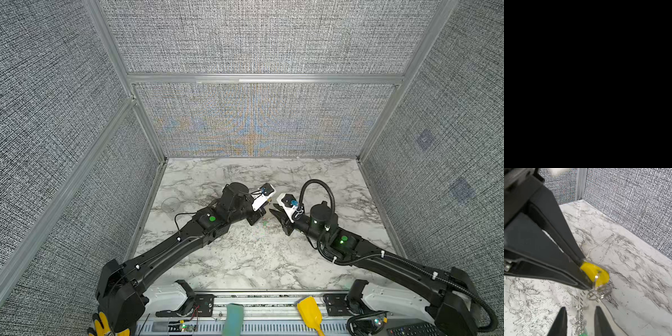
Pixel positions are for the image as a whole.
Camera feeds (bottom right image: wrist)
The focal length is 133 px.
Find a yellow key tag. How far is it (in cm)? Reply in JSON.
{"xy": [594, 275], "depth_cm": 10.1}
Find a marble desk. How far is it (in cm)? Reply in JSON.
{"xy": [664, 309], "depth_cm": 36.8}
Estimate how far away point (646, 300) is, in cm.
38.2
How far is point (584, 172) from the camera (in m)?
0.79
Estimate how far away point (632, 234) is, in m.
0.61
